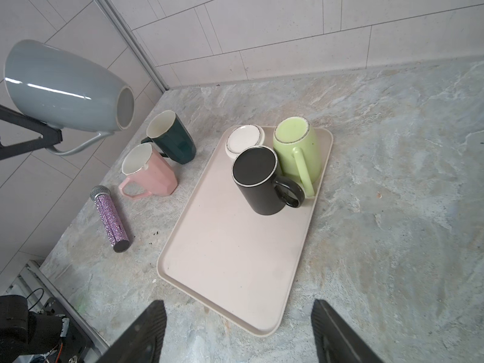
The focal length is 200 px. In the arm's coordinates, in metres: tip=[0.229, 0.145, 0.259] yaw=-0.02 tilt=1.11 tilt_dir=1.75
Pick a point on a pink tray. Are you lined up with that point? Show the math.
Pink tray: pixel (230, 255)
Where the gripper would land, going straight down: (299, 335)
Gap right in the image ~ -0.105 m
Gap up in the image ~ 0.120 m
Image right, in the arm's axes = (cos(yaw), sin(yaw)) = (cos(-0.02), sin(-0.02)) = (1.000, -0.020)
Image up, in the arm's axes = (-sin(yaw), cos(yaw)) = (0.020, 1.000)
Move = gap right * image right + gap up * image up = -0.105 * (1.000, -0.020) + 0.120 * (0.020, 1.000) = (-0.103, 0.122) m
Target = tip + move = (0.229, 0.145) + (-0.103, 0.122) = (0.126, 0.267) m
Length of the move = sqrt((-0.103)**2 + 0.122**2) = 0.160 m
Lined up (within 0.02 m)? 0.160 >= 0.02, so no
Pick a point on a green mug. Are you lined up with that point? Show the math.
Green mug: pixel (296, 148)
Where the gripper would land, going straight down: (299, 335)
Gap right in the image ~ 0.049 m
Gap up in the image ~ 0.225 m
Image right, in the arm's axes = (cos(yaw), sin(yaw)) = (cos(-0.02), sin(-0.02)) = (1.000, -0.020)
Image up, in the arm's axes = (-sin(yaw), cos(yaw)) = (0.020, 1.000)
Move = gap right * image right + gap up * image up = 0.049 * (1.000, -0.020) + 0.225 * (0.020, 1.000) = (0.054, 0.224) m
Target = tip + move = (0.229, 0.145) + (0.054, 0.224) = (0.283, 0.369) m
Length of the move = sqrt(0.054**2 + 0.224**2) = 0.230 m
Lined up (within 0.02 m)? 0.230 >= 0.02, so no
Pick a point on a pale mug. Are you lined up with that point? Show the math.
Pale mug: pixel (147, 169)
Where the gripper would land, going straight down: (299, 335)
Gap right in the image ~ -0.256 m
Gap up in the image ~ 0.281 m
Image right, in the arm's axes = (cos(yaw), sin(yaw)) = (cos(-0.02), sin(-0.02)) = (1.000, -0.020)
Image up, in the arm's axes = (-sin(yaw), cos(yaw)) = (0.020, 1.000)
Move = gap right * image right + gap up * image up = -0.256 * (1.000, -0.020) + 0.281 * (0.020, 1.000) = (-0.250, 0.286) m
Target = tip + move = (0.229, 0.145) + (-0.250, 0.286) = (-0.021, 0.431) m
Length of the move = sqrt((-0.250)**2 + 0.286**2) = 0.380 m
Lined up (within 0.02 m)? 0.380 >= 0.02, so no
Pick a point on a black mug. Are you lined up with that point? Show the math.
Black mug: pixel (258, 180)
Where the gripper would land, going straight down: (299, 335)
Gap right in the image ~ -0.018 m
Gap up in the image ~ 0.186 m
Image right, in the arm's axes = (cos(yaw), sin(yaw)) = (cos(-0.02), sin(-0.02)) = (1.000, -0.020)
Image up, in the arm's axes = (-sin(yaw), cos(yaw)) = (0.020, 1.000)
Move = gap right * image right + gap up * image up = -0.018 * (1.000, -0.020) + 0.186 * (0.020, 1.000) = (-0.014, 0.186) m
Target = tip + move = (0.229, 0.145) + (-0.014, 0.186) = (0.215, 0.331) m
Length of the move = sqrt((-0.014)**2 + 0.186**2) = 0.187 m
Lined up (within 0.02 m)? 0.187 >= 0.02, so no
